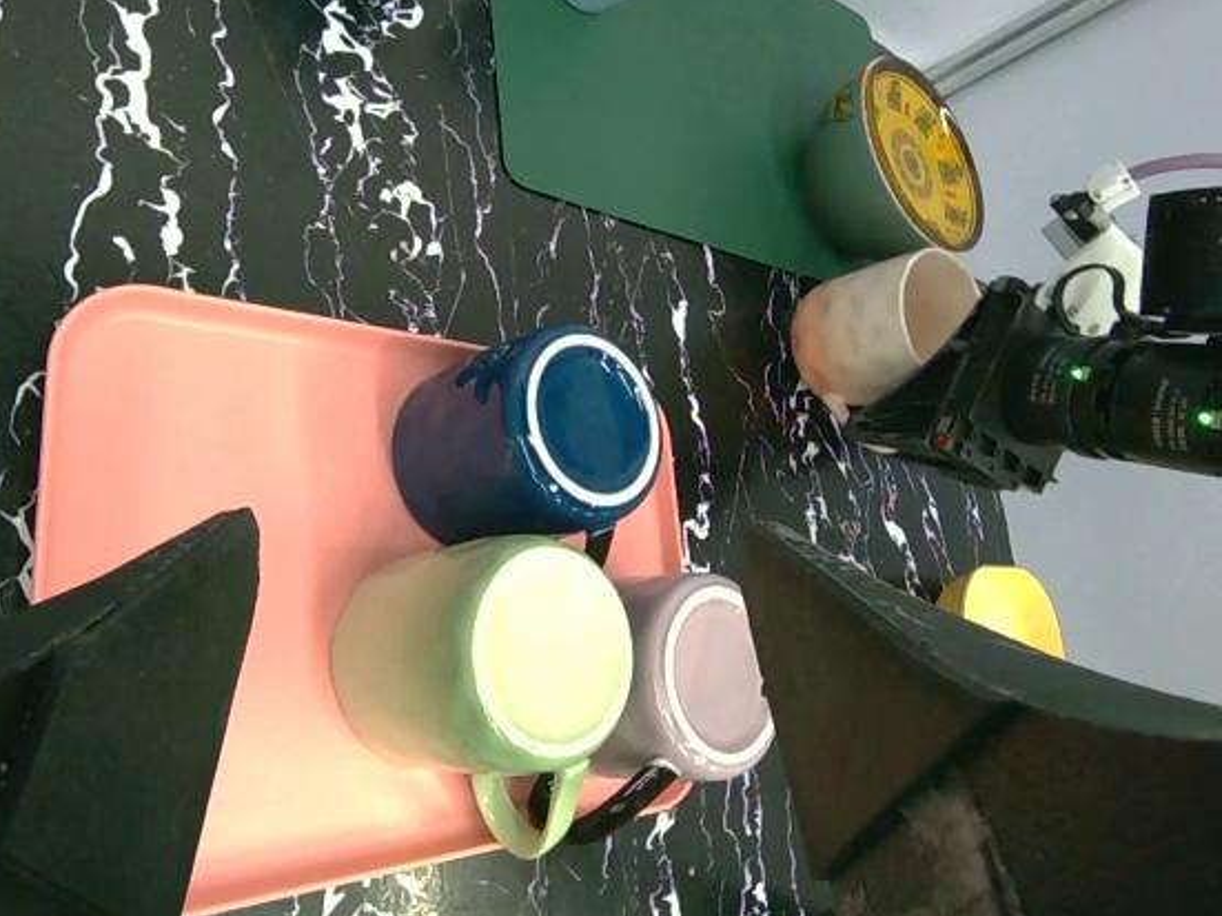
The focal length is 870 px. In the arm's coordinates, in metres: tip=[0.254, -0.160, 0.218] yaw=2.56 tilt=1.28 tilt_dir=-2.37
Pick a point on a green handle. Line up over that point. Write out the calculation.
Green handle: at (528, 841)
Going straight down, the gripper lands at: (160, 631)
Offset right in the picture ≈ 0.145 m
Offset up in the picture ≈ -0.073 m
Picture right, in the arm's axes = (cos(yaw), sin(yaw)) = (cos(2.56), sin(2.56)) = (-0.836, 0.549)
Picture up, in the arm's axes = (-sin(yaw), cos(yaw)) = (-0.549, -0.836)
Move = offset right × picture right + offset up × picture up = 0.145 × (-0.836, 0.549) + (-0.073) × (-0.549, -0.836) = (-0.081, 0.141) m
Target = tip + move = (0.254, -0.160) + (-0.081, 0.141) = (0.173, -0.019) m
Length of the move = √((-0.081)² + 0.141²) = 0.163 m
Lined up before the move (within 0.02 m)? 0.163 ≥ 0.02, so no
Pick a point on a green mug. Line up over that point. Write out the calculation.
Green mug: at (480, 657)
Going straight down, the gripper lands at: (160, 631)
Offset right in the picture ≈ 0.076 m
Offset up in the picture ≈ -0.009 m
Picture right, in the arm's axes = (cos(yaw), sin(yaw)) = (cos(2.56), sin(2.56)) = (-0.836, 0.549)
Picture up, in the arm's axes = (-sin(yaw), cos(yaw)) = (-0.549, -0.836)
Move = offset right × picture right + offset up × picture up = 0.076 × (-0.836, 0.549) + (-0.009) × (-0.549, -0.836) = (-0.059, 0.049) m
Target = tip + move = (0.254, -0.160) + (-0.059, 0.049) = (0.195, -0.111) m
Length of the move = √((-0.059)² + 0.049²) = 0.077 m
Lined up before the move (within 0.02 m)? 0.077 ≥ 0.02, so no
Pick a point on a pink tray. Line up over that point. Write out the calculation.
Pink tray: at (189, 406)
Going straight down, the gripper lands at: (160, 631)
Offset right in the picture ≈ -0.003 m
Offset up in the picture ≈ 0.084 m
Picture right, in the arm's axes = (cos(yaw), sin(yaw)) = (cos(2.56), sin(2.56)) = (-0.836, 0.549)
Picture up, in the arm's axes = (-sin(yaw), cos(yaw)) = (-0.549, -0.836)
Move = offset right × picture right + offset up × picture up = -0.003 × (-0.836, 0.549) + 0.084 × (-0.549, -0.836) = (-0.044, -0.072) m
Target = tip + move = (0.254, -0.160) + (-0.044, -0.072) = (0.210, -0.232) m
Length of the move = √((-0.044)² + (-0.072)²) = 0.084 m
Lined up before the move (within 0.02 m)? 0.084 ≥ 0.02, so no
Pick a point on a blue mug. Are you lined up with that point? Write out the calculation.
Blue mug: at (528, 440)
Going straight down, the gripper lands at: (160, 631)
Offset right in the picture ≈ 0.098 m
Offset up in the picture ≈ 0.071 m
Picture right, in the arm's axes = (cos(yaw), sin(yaw)) = (cos(2.56), sin(2.56)) = (-0.836, 0.549)
Picture up, in the arm's axes = (-sin(yaw), cos(yaw)) = (-0.549, -0.836)
Move = offset right × picture right + offset up × picture up = 0.098 × (-0.836, 0.549) + 0.071 × (-0.549, -0.836) = (-0.121, -0.006) m
Target = tip + move = (0.254, -0.160) + (-0.121, -0.006) = (0.133, -0.166) m
Length of the move = √((-0.121)² + (-0.006)²) = 0.121 m
Lined up (within 0.02 m)? 0.121 ≥ 0.02, so no
